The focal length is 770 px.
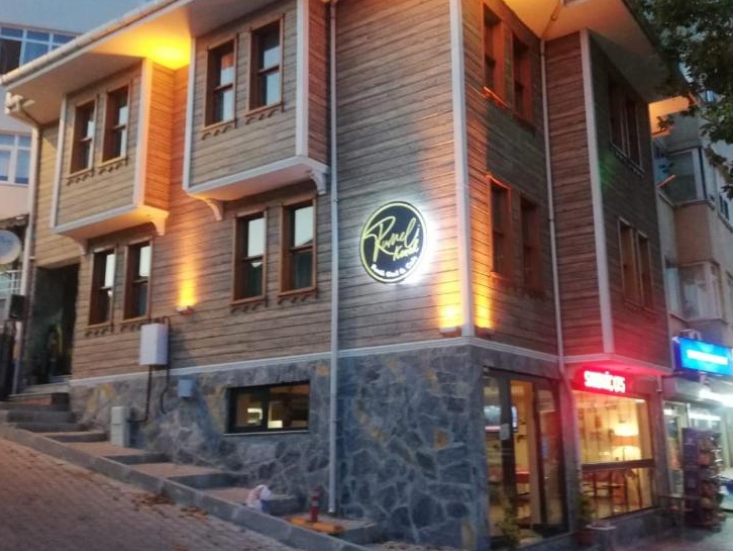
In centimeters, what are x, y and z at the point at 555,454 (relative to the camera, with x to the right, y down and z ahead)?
(321, 303, 1298)

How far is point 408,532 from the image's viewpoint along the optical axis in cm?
1102

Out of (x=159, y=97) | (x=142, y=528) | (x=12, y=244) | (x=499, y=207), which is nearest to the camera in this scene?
(x=142, y=528)

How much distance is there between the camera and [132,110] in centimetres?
1592

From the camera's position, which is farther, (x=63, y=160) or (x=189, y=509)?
(x=63, y=160)

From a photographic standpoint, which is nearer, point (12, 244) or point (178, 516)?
point (178, 516)

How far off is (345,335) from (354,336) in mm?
187

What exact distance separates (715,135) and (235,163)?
8312mm

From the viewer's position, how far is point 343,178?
504 inches

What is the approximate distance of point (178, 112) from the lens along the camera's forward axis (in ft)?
52.0

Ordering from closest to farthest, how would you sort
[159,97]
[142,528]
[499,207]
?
[142,528] < [499,207] < [159,97]

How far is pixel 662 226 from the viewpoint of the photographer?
18957mm

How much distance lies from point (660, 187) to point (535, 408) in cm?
978

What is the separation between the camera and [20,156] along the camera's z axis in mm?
25980

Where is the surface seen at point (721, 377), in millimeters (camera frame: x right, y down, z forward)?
(8837, 2545, 18740)

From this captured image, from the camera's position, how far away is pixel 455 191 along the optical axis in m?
11.4

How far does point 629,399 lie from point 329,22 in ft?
30.5

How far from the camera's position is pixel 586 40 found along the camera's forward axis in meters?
14.6

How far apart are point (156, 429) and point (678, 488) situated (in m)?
10.9

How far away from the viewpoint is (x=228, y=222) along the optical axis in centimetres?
1429

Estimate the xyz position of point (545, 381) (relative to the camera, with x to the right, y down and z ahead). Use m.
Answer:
(3.06, 1.81, 13.03)

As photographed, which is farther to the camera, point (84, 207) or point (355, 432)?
point (84, 207)

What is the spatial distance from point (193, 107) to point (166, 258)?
2.97 m
